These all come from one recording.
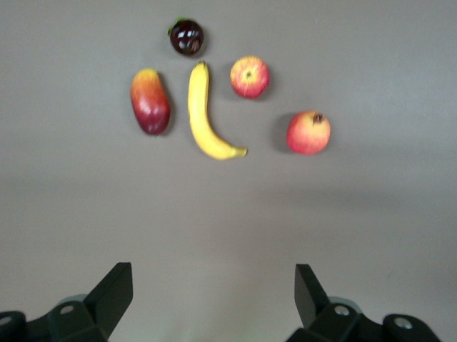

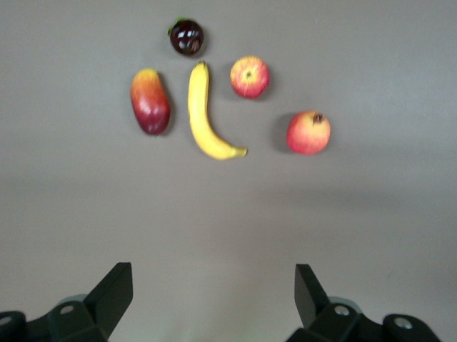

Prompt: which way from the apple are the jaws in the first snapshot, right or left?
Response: left

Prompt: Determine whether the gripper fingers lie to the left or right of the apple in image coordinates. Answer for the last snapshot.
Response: left

